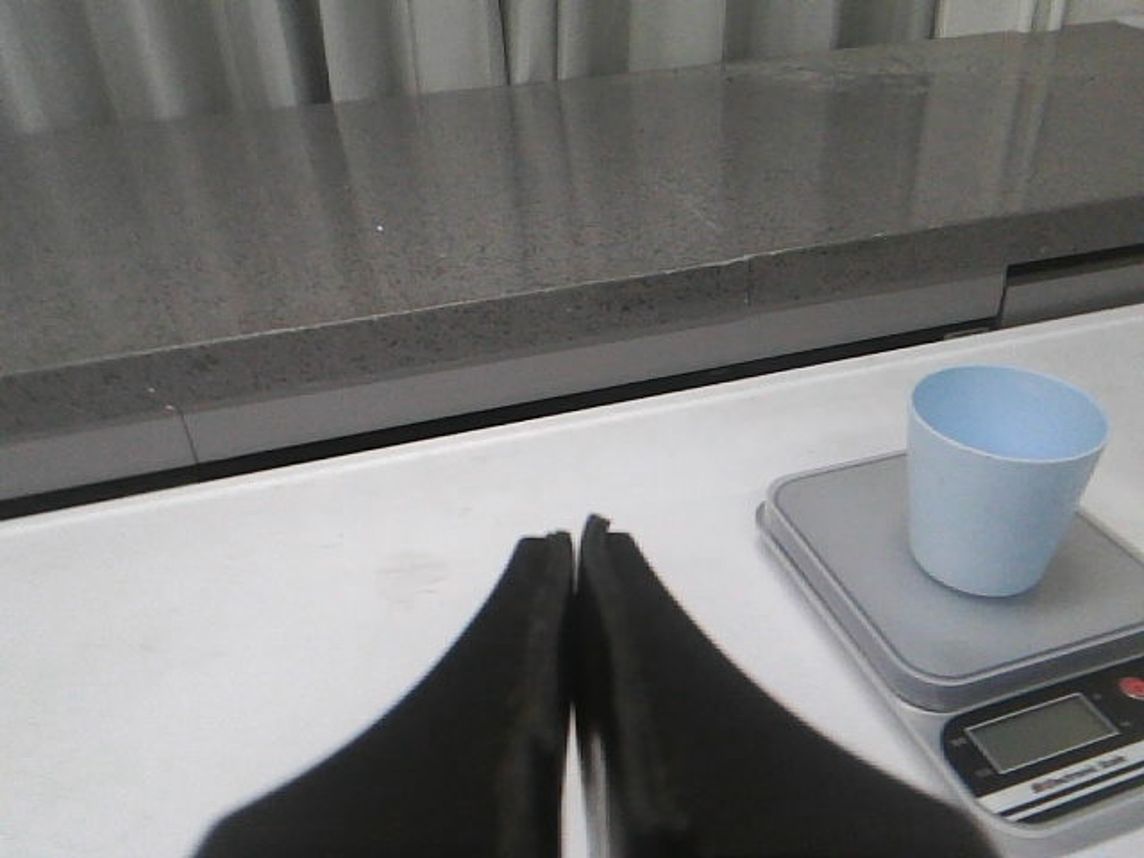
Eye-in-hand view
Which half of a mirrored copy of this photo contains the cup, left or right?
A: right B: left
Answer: B
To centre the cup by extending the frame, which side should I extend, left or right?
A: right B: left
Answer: A
